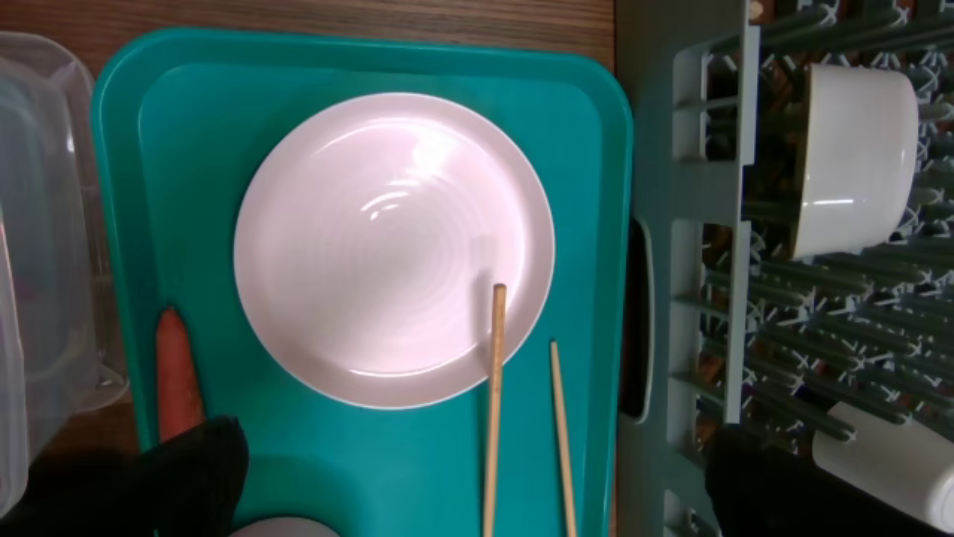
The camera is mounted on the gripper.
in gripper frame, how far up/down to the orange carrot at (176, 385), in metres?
Shift 0.100 metres down.
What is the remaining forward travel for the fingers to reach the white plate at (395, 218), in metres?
Still 0.208 metres.
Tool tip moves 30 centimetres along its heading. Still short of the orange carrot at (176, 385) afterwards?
no
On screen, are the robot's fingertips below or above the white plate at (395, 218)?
The robot's fingertips appear below the white plate at (395, 218) in the photo.
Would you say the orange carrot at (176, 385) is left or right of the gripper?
From what I can see, left.
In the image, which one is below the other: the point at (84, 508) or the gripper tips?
In the image, the point at (84, 508) is below the gripper tips.
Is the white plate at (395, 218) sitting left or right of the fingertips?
The answer is left.
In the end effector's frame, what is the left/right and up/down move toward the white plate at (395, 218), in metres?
The gripper should go 0.050 metres left and 0.030 metres down.
